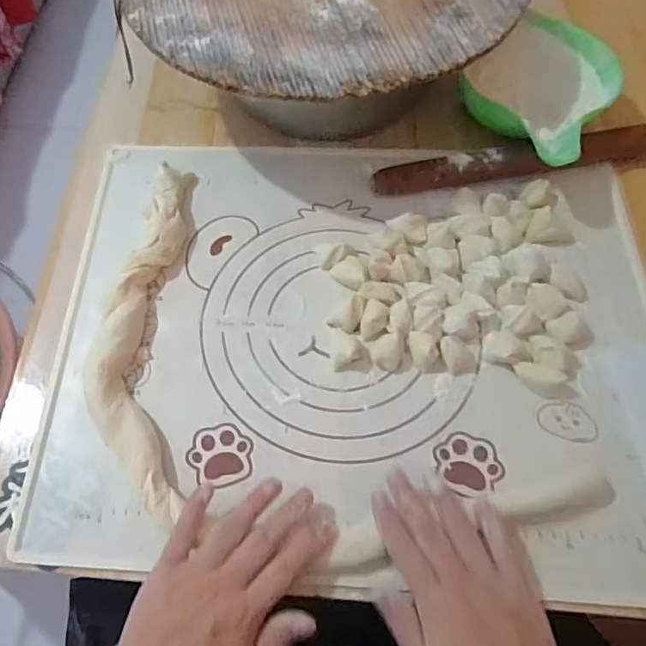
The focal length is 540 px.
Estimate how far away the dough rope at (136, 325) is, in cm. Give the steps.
Edge pixels: (170, 166), (154, 519)
Real size ≈ 30.2 cm
Size in the image = √((170 - 154)² + (519 - 166)²) = 353 px
Depth = focal length · real size / size in the image = 540 · 30.2 / 353 = 46.2 cm
